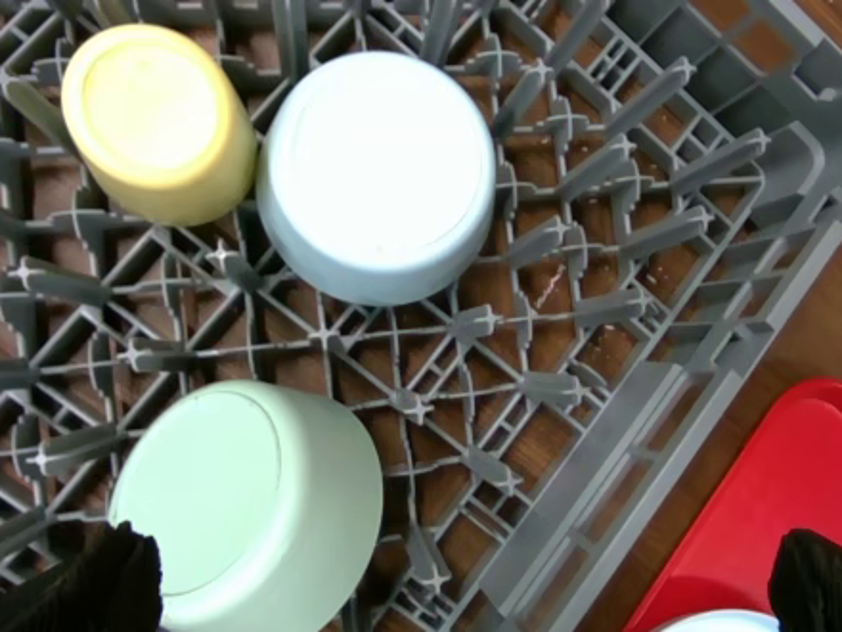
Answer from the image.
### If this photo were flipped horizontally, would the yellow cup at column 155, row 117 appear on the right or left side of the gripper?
right

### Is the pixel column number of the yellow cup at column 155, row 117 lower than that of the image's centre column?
yes

